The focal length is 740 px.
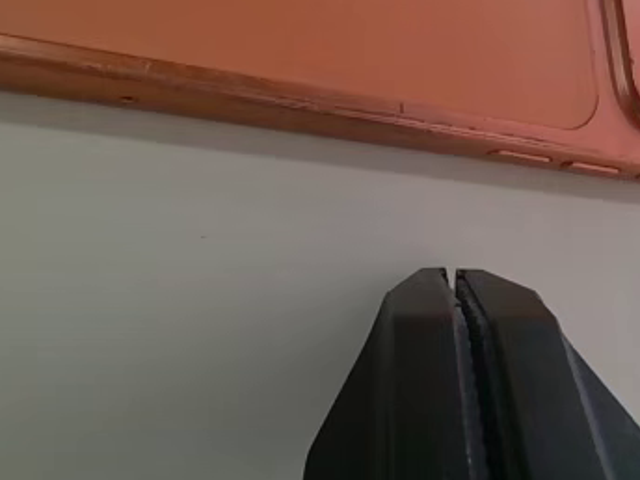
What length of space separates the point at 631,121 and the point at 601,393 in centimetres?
7.0

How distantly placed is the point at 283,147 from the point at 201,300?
0.023 m

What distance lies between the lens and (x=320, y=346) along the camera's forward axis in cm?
9.8

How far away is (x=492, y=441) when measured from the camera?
63 mm

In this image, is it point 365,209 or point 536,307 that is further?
point 365,209

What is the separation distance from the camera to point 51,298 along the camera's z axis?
0.295ft

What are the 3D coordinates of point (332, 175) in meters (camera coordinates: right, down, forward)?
(0.002, -0.009, 0.103)

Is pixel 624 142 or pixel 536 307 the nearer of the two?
pixel 536 307

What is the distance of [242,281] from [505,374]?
0.135 ft

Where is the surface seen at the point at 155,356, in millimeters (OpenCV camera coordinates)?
(-20, 14, 92)

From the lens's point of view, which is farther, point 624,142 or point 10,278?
point 624,142

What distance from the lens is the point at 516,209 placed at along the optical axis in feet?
0.371

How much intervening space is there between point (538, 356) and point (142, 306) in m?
0.049

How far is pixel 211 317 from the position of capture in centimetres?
9.5

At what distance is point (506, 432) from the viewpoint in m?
0.062

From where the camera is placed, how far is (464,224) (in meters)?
0.109

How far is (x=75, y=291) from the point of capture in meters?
0.091

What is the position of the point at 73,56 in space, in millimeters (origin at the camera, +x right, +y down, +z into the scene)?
(-28, -21, 87)

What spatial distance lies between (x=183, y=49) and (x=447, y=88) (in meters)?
0.038

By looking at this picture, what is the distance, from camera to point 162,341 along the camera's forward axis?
0.305 ft
